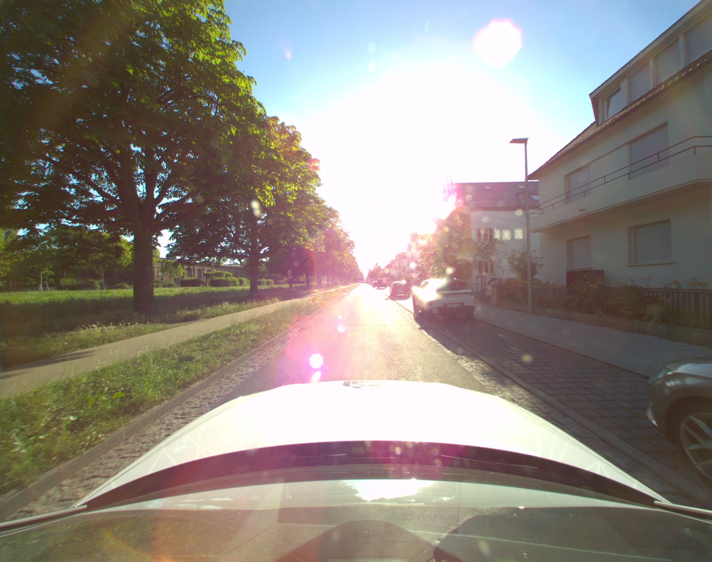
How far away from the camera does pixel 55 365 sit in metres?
4.70

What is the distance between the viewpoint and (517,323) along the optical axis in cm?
874

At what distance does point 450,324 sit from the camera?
30.8 ft

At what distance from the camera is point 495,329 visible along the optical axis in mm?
8182

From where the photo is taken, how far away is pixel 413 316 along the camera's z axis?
1193 cm

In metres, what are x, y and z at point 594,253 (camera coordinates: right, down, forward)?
(9.80, -1.05, 11.18)

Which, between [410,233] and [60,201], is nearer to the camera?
[60,201]

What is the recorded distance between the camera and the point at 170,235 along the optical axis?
1457cm

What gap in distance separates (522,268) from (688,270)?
541cm

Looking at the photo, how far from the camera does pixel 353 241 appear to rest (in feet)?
156

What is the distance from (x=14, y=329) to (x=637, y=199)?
1894cm

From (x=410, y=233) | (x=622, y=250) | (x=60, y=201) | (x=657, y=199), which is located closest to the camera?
(x=60, y=201)

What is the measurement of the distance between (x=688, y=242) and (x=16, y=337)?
1867cm

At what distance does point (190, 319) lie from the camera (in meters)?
10.2

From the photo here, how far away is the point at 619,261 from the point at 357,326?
33.5 feet

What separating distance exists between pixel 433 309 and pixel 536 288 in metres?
4.49

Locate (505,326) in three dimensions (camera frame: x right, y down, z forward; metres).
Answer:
(4.58, 1.46, 8.46)

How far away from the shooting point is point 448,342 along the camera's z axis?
6.94 metres

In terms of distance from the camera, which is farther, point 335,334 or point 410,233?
point 410,233

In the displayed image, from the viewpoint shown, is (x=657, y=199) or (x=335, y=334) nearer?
(x=335, y=334)

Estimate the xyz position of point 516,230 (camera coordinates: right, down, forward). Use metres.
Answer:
(13.71, -4.30, 23.54)

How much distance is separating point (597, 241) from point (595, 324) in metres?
5.12

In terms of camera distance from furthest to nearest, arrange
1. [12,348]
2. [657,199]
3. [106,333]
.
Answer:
[657,199] → [106,333] → [12,348]
